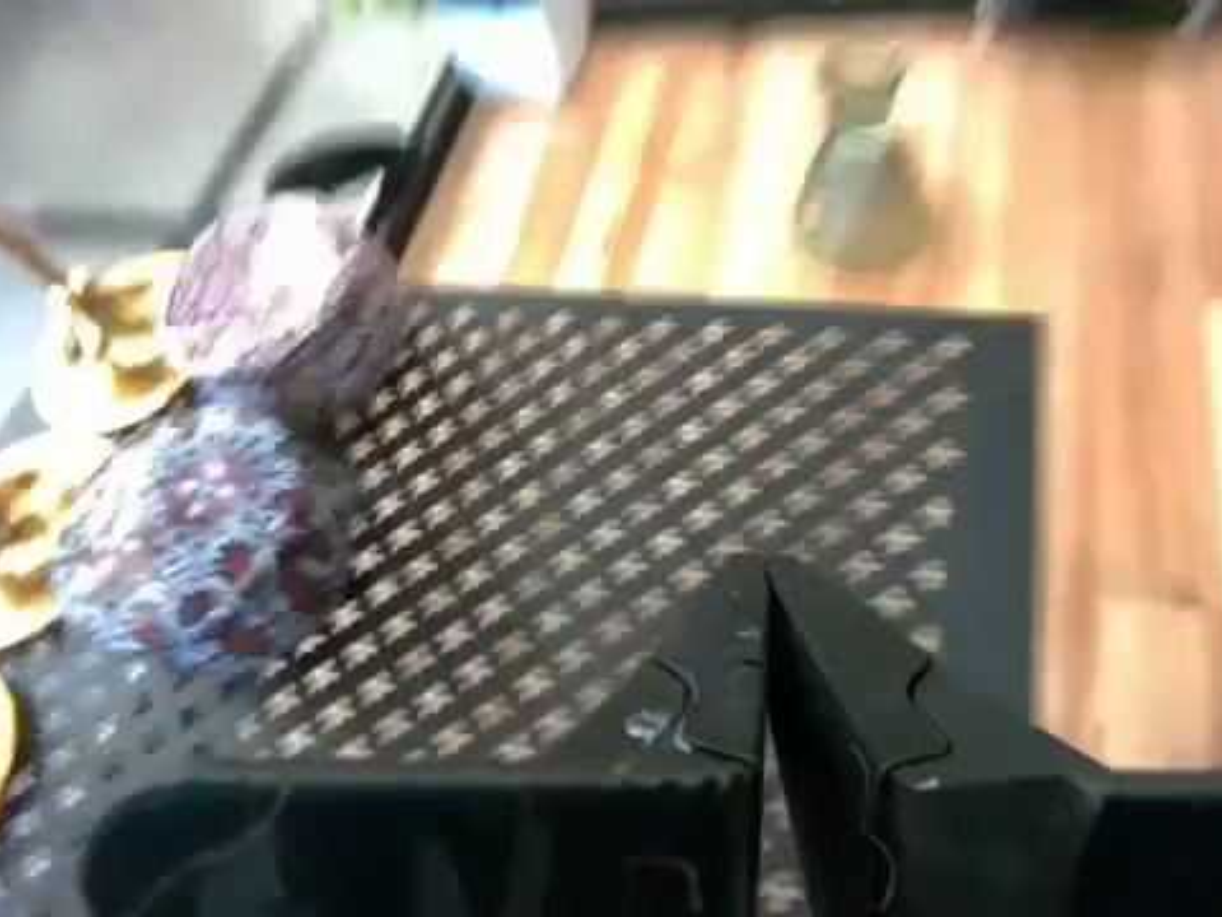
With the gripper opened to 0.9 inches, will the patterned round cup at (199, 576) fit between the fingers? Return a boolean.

false

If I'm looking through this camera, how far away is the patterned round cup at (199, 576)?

That's 6.5 inches.

